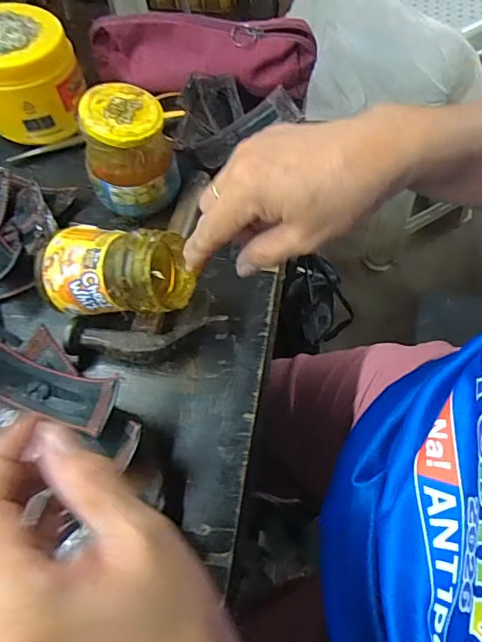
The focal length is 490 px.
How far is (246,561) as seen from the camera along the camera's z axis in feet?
3.08

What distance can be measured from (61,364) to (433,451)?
0.827 ft

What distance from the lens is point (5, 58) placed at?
1.404 ft

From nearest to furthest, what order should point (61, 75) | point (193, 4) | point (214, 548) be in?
point (214, 548), point (61, 75), point (193, 4)

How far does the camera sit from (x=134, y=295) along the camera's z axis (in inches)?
12.95

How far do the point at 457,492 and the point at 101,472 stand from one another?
17.1cm

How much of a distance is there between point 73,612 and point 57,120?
1.419ft

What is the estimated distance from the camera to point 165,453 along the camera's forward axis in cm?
34.5

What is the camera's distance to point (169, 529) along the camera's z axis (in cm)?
20.3

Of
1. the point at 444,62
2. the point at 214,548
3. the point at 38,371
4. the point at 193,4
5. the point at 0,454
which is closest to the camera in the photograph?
the point at 0,454

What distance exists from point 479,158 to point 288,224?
0.396ft

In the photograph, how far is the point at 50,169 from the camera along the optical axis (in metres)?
0.49

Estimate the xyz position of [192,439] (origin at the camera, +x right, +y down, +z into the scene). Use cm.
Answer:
(-3.1, 8.1, 34.8)

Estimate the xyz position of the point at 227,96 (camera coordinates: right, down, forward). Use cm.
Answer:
(-1.1, -22.3, 47.9)

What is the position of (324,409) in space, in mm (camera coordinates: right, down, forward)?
(86, 89, 490)

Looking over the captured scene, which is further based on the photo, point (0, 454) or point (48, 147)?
point (48, 147)

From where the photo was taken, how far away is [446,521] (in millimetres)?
245

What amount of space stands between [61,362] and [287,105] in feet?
0.98

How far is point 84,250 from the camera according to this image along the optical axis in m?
0.34

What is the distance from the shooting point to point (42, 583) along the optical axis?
0.17m

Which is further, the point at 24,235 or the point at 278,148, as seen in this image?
the point at 24,235

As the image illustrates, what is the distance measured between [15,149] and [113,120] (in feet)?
0.58

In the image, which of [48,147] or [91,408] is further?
[48,147]
